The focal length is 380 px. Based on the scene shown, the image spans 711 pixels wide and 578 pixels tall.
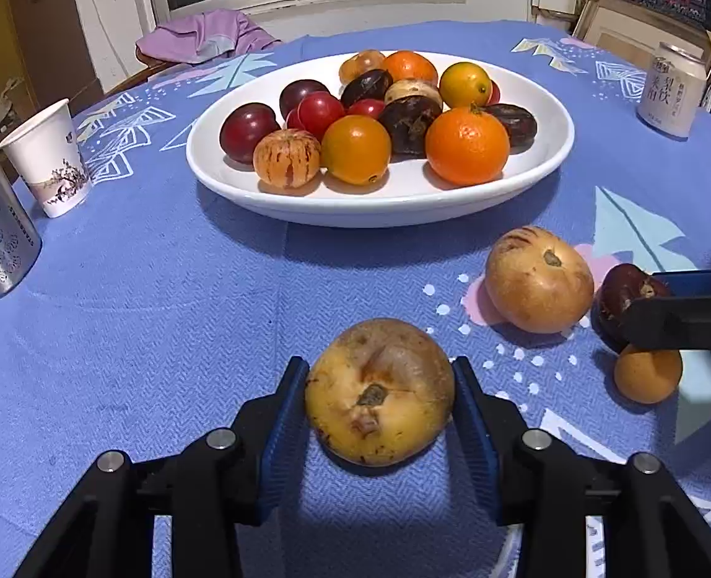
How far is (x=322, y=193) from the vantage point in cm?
20.6

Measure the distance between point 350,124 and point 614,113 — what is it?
296 millimetres

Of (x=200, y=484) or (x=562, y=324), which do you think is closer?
(x=200, y=484)

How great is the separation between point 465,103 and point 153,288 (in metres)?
0.219

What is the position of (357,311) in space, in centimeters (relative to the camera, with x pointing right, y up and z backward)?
(0.1, -1.0, -16.3)

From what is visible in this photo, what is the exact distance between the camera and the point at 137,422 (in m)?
0.133

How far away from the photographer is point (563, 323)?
0.418 ft

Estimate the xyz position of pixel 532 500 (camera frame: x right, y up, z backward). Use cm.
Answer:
(3.4, -4.3, -6.1)

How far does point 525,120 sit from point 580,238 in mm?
86

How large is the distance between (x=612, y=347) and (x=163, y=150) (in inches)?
13.93

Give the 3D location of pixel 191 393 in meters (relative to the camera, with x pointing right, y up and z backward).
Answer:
(-0.068, -0.043, -0.142)

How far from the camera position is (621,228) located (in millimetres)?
182

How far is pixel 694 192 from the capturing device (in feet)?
0.662

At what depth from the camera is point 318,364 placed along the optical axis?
0.367 ft

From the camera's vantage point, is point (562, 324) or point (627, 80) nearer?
point (562, 324)

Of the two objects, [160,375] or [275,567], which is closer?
[275,567]

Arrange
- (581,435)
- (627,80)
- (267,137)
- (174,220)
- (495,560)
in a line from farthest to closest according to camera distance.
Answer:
(627,80), (174,220), (267,137), (581,435), (495,560)

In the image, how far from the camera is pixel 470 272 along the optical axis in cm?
17.2

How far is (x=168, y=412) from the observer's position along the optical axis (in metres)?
0.137

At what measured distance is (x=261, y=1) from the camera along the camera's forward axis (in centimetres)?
106.7

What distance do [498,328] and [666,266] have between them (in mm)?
118

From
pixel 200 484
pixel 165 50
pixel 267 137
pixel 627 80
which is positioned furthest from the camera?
pixel 165 50

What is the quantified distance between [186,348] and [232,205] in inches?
3.97
